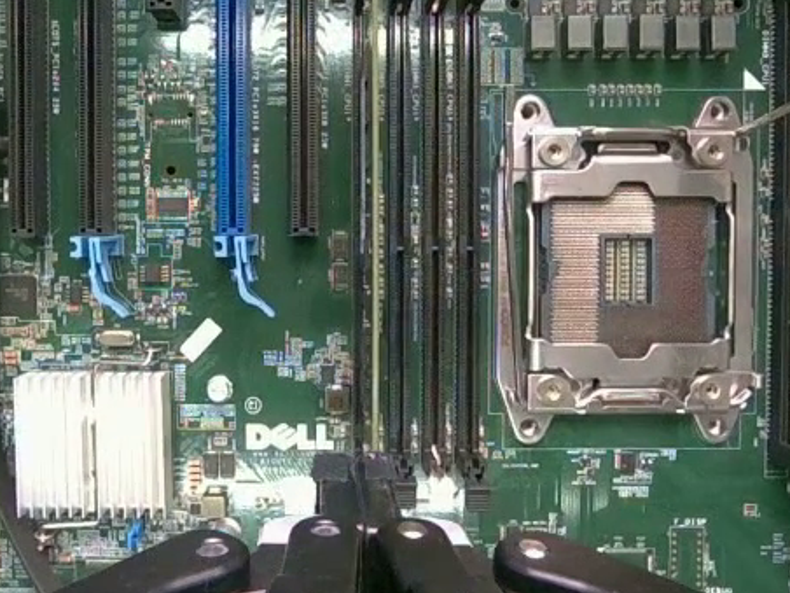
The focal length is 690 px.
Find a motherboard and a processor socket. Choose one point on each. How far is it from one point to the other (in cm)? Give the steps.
Motherboard: pixel (350, 13), depth: about 20.4 cm
Processor socket: pixel (624, 226), depth: about 20.1 cm
Offset across the image: about 10.2 cm
Depth offset = 20.4 - 20.1 = 0.3 cm
Straight-line distance = sqrt(offset across the image^2 + depth offset^2) = sqrt(10.2^2 + 0.3^2) = 10.2 cm
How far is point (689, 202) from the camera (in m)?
0.201
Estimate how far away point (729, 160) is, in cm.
19.9
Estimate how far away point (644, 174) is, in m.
0.198
